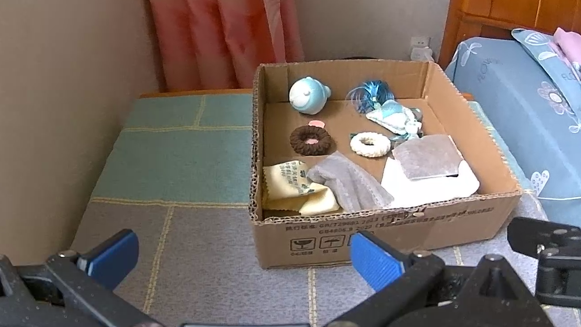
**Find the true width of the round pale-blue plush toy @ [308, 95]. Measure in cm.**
4.9 cm

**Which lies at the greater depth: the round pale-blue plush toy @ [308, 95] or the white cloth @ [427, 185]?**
The round pale-blue plush toy

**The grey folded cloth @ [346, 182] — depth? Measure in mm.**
304 mm

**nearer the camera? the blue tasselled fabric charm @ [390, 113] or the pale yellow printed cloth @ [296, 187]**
The pale yellow printed cloth

